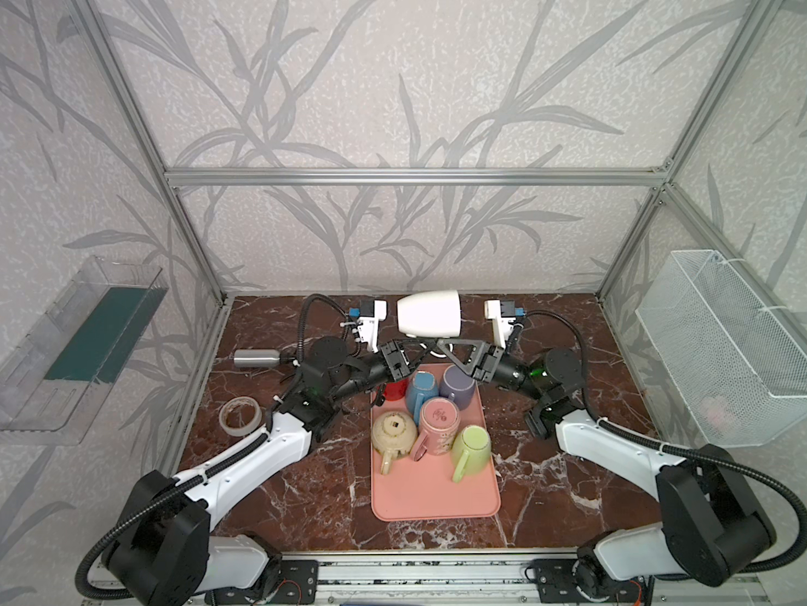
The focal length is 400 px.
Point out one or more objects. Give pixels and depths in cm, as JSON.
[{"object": "pink mug", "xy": [439, 414], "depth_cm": 85.6}, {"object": "pink plastic tray", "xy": [473, 415], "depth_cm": 98.2}, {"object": "white wire basket", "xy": [716, 371], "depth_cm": 81.7}]
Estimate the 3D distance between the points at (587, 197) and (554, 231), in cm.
11.7
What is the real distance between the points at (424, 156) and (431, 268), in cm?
35.0
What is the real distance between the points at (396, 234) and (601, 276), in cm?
65.1
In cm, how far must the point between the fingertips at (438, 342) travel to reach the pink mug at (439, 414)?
21.8
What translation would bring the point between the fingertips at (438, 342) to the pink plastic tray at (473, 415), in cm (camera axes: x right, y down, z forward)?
11.7, 18.6, 27.6
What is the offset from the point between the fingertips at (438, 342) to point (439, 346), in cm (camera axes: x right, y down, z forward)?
0.1, 0.6, -0.9
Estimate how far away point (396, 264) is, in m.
1.205
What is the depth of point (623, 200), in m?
1.043
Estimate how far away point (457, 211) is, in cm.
107.4
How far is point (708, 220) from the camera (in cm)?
87.3
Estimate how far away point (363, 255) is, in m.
1.181
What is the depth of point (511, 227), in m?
1.117
